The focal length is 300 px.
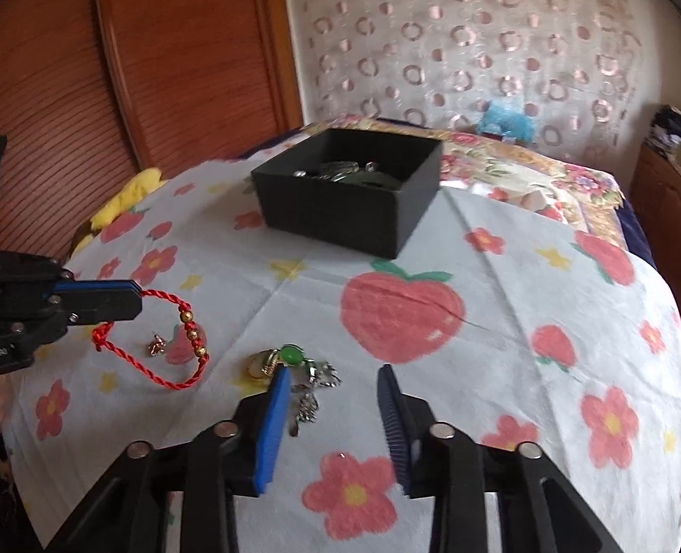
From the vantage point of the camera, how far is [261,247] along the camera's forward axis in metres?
0.245

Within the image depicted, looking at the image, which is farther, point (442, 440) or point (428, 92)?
point (428, 92)

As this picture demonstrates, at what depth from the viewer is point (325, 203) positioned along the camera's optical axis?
0.697 feet

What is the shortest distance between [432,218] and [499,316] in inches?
4.48

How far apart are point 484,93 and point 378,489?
209.6cm

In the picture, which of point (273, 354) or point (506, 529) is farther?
point (273, 354)

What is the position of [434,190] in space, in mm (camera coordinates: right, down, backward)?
(89, -83, -268)

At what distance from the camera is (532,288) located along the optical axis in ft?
0.609

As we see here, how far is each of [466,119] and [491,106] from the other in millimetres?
207

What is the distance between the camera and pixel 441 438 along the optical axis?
0.228 ft

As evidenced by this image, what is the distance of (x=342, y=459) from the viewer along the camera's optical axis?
0.396 ft

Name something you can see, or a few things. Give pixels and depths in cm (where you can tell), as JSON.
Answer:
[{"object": "small gold earring", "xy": [157, 345], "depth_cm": 17.3}, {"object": "silver chain", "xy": [307, 407]}, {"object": "strawberry-print cloth", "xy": [506, 282], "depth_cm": 19.2}, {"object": "black box", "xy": [350, 190], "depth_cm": 19.4}]

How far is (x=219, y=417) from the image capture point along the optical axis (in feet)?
0.458

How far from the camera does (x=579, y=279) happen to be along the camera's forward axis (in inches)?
7.34

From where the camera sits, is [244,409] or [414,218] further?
[414,218]

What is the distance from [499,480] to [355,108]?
2.321 metres

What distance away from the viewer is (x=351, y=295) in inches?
7.75

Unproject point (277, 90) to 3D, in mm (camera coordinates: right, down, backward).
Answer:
(-277, -853, -1154)
